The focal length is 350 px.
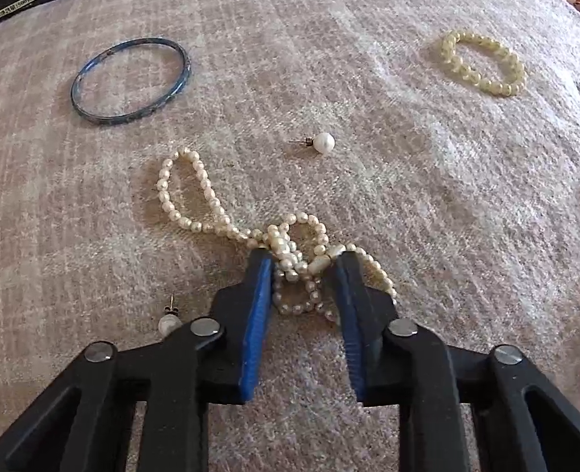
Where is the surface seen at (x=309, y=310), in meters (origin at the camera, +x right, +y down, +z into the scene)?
(0.006, 0.026, 0.118)

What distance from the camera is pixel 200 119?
0.489 feet

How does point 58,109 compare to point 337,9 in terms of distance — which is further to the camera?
point 337,9

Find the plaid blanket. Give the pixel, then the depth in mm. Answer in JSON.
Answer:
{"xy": [357, 41], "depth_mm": 177}

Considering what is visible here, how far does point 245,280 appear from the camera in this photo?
9.9cm

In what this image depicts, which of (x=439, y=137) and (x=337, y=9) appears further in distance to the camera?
(x=337, y=9)

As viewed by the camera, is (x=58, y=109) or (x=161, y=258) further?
(x=58, y=109)

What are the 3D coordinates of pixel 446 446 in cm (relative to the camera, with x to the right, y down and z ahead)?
(2.5, 3.7, 4.8)

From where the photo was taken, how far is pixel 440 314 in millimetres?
118

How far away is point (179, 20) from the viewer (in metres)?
0.183

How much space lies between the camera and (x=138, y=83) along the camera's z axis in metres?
0.158

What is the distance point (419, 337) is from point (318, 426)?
0.170 ft

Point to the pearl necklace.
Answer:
[244, 236]

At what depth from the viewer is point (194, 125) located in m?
0.148

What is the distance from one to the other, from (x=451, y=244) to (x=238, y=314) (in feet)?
0.292

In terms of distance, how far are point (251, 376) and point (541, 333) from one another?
117mm

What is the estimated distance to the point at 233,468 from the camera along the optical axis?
0.313 ft

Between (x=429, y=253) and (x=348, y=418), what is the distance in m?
0.068

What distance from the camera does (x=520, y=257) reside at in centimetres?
12.7
